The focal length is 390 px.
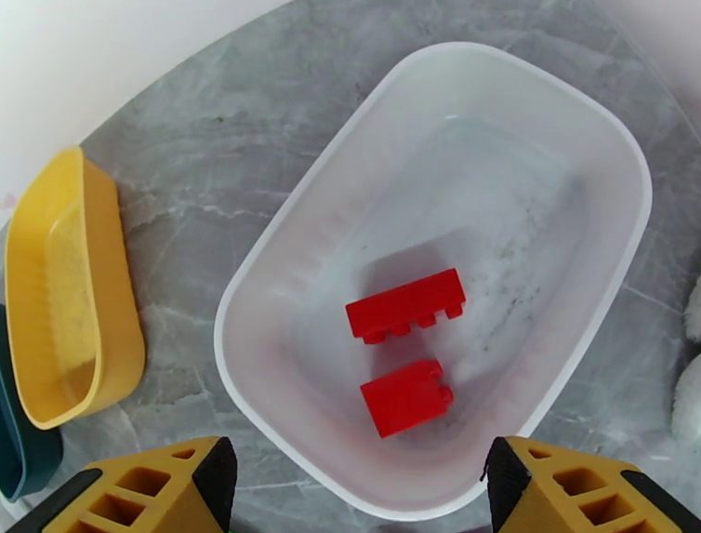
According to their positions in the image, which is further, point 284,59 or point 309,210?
point 284,59

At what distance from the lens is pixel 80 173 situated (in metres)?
0.263

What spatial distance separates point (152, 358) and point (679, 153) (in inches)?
17.77

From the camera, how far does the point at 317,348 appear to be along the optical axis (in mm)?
246

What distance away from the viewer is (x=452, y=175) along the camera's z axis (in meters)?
0.246

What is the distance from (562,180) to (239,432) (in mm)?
277

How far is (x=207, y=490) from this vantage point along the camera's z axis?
0.226 feet

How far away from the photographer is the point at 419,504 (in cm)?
15.7

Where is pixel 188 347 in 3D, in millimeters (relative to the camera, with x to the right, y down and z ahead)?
(-122, 61, 274)

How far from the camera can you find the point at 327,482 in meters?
0.165

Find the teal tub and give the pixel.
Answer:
(7, 417)

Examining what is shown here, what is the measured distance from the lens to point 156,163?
32.3 centimetres

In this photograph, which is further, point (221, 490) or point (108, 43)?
point (108, 43)

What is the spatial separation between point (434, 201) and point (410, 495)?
175mm

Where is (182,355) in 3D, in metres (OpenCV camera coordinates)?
(-0.128, 0.068, 0.273)

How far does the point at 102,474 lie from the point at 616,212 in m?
0.240

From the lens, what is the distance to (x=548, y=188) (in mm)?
228

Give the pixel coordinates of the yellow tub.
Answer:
(64, 296)

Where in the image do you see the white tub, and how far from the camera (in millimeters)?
(497, 82), 206 millimeters

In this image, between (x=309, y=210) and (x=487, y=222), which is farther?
(x=487, y=222)
